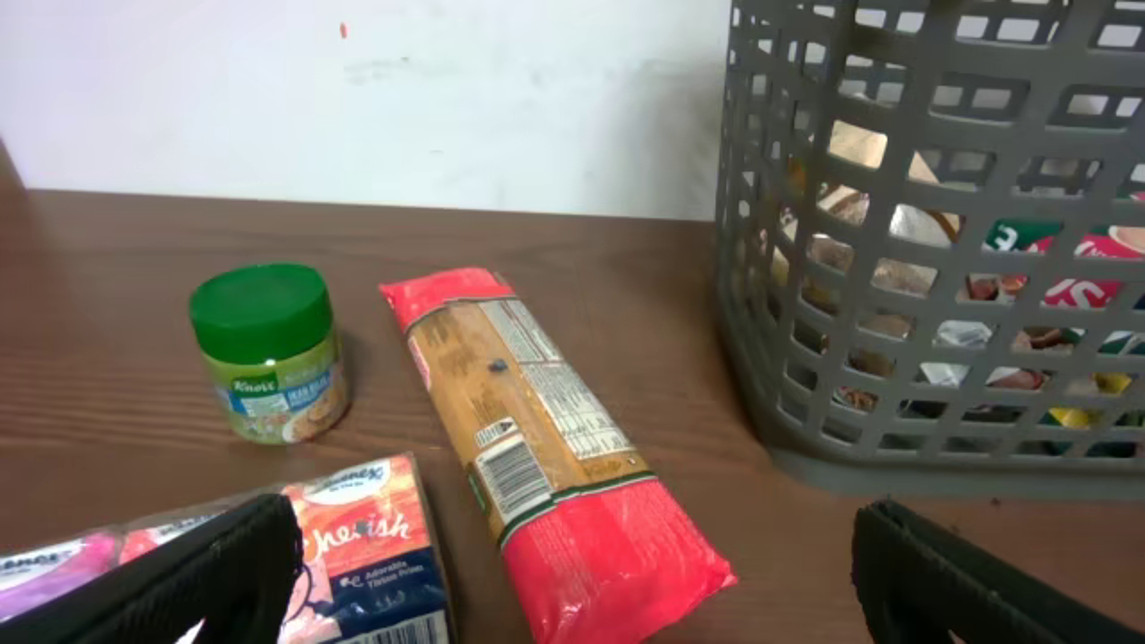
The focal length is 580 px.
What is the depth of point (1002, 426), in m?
0.28
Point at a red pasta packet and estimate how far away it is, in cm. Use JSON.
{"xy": [614, 564], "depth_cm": 23.9}
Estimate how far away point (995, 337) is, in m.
0.24
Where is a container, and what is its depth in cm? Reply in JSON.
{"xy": [260, 306], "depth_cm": 29.0}
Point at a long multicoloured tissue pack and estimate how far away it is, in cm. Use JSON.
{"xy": [371, 591], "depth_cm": 20.1}
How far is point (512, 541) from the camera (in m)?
0.25
